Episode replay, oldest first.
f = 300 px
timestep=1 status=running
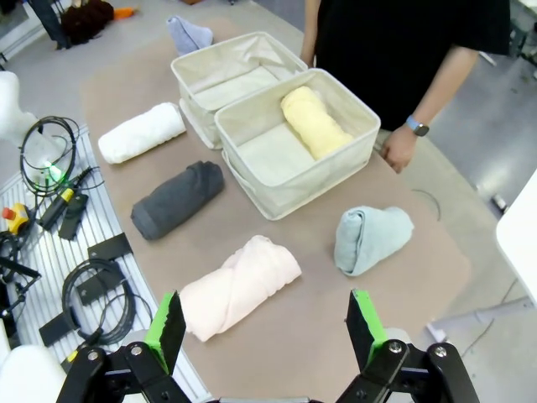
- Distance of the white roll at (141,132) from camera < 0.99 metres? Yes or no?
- yes
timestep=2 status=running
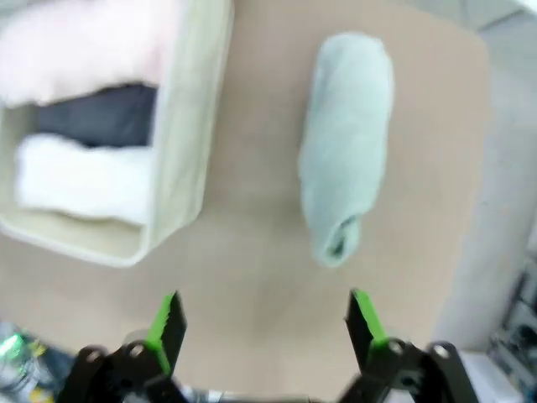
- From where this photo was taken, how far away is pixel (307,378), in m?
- 0.419 metres
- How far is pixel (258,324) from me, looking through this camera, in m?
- 0.396 metres
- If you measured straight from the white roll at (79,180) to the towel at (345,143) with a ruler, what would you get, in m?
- 0.252 metres
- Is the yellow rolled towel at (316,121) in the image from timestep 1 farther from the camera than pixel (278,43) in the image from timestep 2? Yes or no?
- yes
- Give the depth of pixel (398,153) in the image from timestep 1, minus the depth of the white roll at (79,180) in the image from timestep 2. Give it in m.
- 0.444 metres
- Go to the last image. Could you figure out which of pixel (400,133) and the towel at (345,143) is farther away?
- pixel (400,133)
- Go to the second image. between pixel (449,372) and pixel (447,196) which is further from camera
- pixel (447,196)
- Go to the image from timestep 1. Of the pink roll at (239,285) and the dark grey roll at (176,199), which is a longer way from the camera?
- the dark grey roll
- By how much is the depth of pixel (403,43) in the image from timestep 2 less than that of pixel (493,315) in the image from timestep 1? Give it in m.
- 0.508 metres
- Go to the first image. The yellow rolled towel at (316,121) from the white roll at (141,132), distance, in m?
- 0.400 metres
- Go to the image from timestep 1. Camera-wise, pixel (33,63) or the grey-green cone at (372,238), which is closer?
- the grey-green cone at (372,238)
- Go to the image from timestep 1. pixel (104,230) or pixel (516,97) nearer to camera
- pixel (104,230)
